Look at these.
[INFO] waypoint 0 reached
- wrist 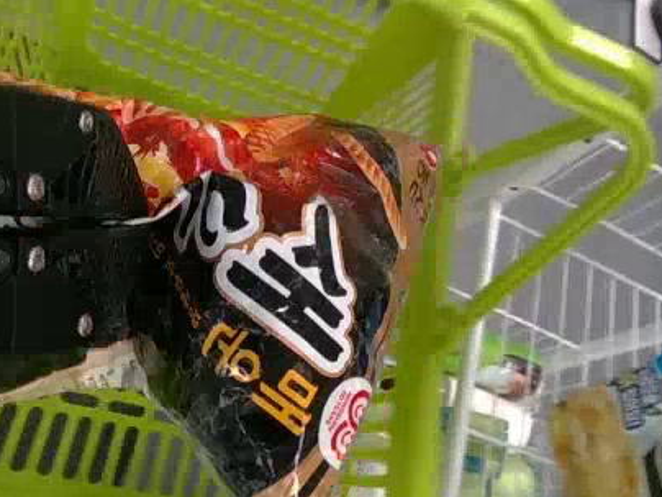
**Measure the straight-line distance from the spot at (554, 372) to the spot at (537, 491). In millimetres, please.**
127

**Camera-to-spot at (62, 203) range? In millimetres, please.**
144

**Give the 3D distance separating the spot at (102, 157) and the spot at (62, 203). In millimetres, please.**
17

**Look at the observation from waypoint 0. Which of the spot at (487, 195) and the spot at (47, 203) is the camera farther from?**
spot at (487, 195)

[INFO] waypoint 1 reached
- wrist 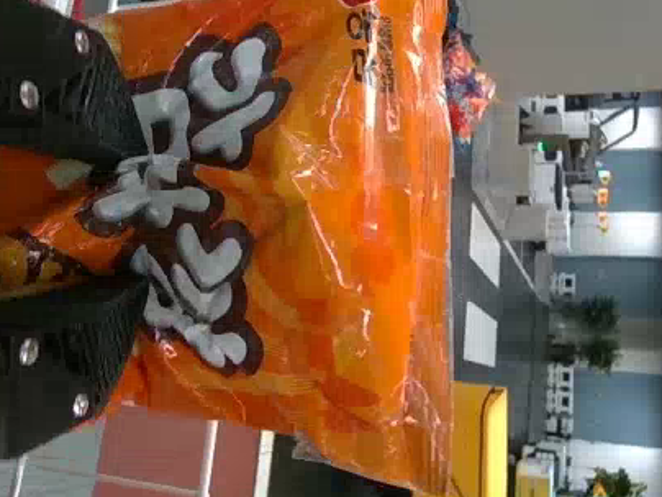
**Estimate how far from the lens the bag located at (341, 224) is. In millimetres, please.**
151

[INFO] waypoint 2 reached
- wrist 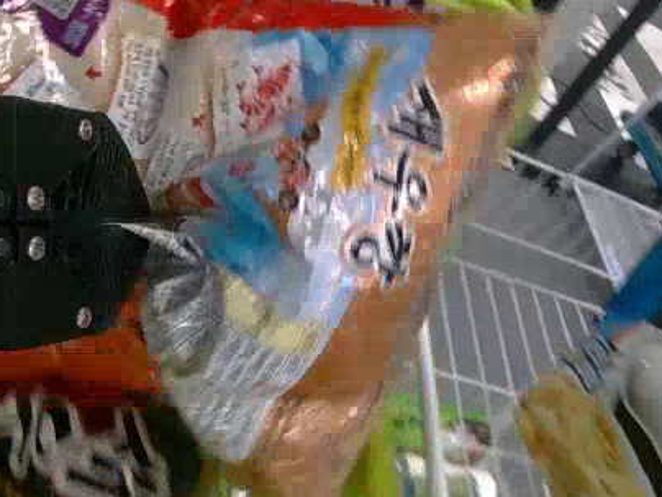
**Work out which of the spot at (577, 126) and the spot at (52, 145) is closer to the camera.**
spot at (52, 145)

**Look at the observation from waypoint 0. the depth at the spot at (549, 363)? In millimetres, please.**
716

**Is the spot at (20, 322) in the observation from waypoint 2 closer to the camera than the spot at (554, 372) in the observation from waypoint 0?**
yes

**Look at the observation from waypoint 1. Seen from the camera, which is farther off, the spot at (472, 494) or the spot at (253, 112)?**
spot at (472, 494)

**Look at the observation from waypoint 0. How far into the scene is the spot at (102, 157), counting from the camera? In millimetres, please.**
156

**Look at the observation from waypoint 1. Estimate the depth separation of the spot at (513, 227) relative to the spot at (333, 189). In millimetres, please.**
6972

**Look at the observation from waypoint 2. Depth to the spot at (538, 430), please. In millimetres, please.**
415

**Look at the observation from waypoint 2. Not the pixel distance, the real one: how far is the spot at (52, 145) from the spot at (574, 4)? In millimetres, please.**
343

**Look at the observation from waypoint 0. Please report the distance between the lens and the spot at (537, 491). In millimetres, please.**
656

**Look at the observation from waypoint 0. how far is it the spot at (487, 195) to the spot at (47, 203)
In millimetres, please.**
376

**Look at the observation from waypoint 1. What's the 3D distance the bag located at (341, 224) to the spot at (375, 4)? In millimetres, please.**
57

